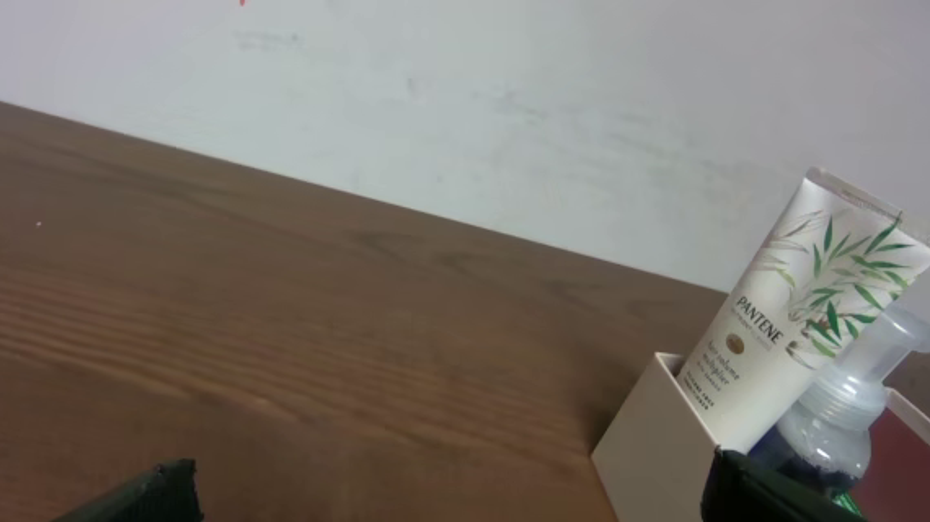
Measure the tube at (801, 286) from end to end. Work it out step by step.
Actual size ~ 12.0 cm
Opposite edges: (690, 398), (885, 203)
Size in the image = sqrt((885 - 690)**2 + (398 - 203)**2) = 276 px
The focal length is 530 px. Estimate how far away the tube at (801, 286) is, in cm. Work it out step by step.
Distance = focal length * actual size / size in the image = 530 * 12.0 / 276 = 23.0 cm
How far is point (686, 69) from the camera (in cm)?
52.9
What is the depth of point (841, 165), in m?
0.576
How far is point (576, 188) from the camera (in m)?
0.597
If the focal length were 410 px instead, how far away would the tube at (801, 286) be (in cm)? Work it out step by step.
Distance = focal length * actual size / size in the image = 410 * 12.0 / 276 = 17.8 cm
